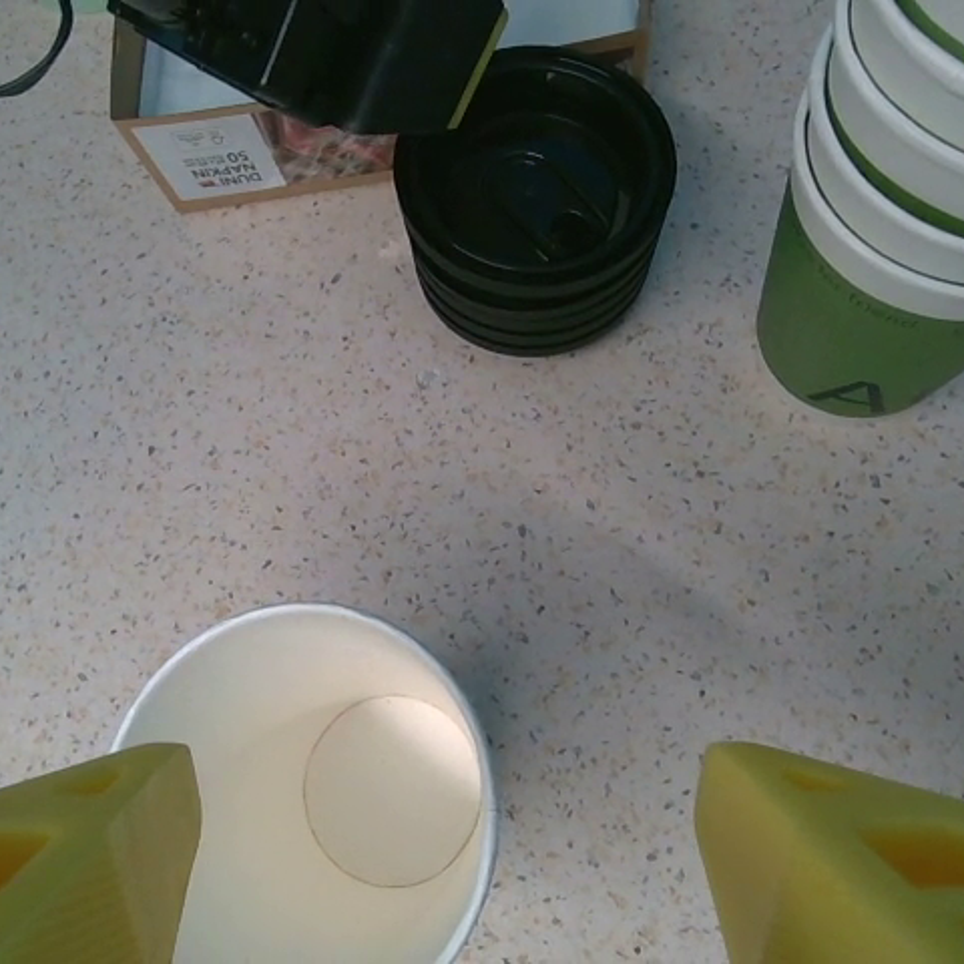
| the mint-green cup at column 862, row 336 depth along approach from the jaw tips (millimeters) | 141 |
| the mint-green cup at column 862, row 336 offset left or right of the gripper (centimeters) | 11.4 to the right |
